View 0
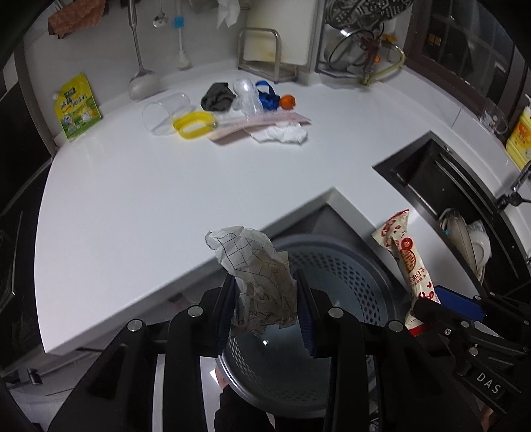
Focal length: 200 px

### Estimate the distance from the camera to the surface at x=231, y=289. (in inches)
3.8

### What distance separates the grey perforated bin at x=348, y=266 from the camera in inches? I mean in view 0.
12.1

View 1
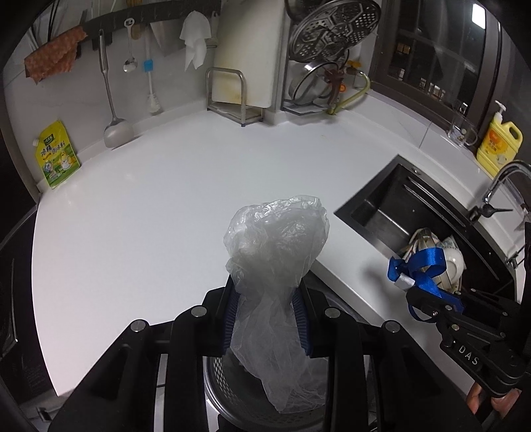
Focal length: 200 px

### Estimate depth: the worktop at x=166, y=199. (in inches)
13.3

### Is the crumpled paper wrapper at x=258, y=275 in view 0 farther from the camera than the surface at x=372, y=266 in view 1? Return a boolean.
false

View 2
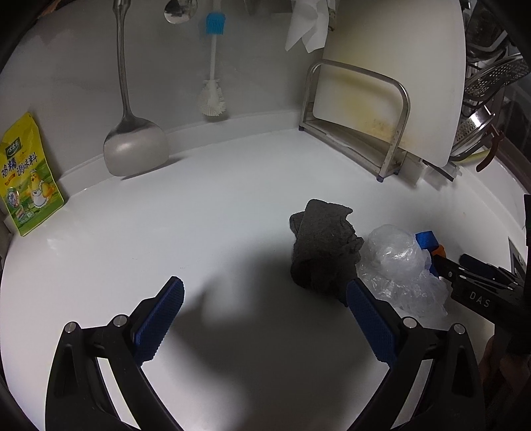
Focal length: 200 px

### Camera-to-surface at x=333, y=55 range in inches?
10.6

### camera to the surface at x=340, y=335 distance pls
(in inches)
5.3

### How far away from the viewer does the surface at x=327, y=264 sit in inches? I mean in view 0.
13.3

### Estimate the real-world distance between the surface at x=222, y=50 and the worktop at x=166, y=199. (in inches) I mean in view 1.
19.9

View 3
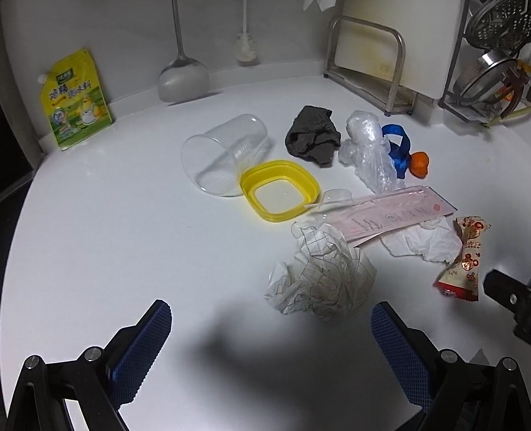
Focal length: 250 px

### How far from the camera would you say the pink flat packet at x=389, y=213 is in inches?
8.7

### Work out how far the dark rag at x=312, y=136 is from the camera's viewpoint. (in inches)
11.1

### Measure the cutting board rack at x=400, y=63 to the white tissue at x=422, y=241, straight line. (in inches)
12.4

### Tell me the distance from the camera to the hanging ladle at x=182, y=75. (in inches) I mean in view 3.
14.3

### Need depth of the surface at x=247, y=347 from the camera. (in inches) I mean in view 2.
5.0

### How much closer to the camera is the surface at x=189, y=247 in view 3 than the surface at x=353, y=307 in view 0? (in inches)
4.8

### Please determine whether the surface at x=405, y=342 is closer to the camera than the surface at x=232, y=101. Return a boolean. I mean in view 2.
true

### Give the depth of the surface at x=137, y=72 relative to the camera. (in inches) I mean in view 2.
7.3

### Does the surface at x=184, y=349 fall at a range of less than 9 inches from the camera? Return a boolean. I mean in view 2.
true

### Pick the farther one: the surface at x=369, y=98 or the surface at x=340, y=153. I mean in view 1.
surface at x=369, y=98

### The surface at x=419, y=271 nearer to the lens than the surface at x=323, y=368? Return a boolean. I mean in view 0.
true

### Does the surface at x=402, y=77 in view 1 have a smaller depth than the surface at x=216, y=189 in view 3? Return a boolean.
false

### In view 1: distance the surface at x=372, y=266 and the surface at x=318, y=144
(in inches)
14.0

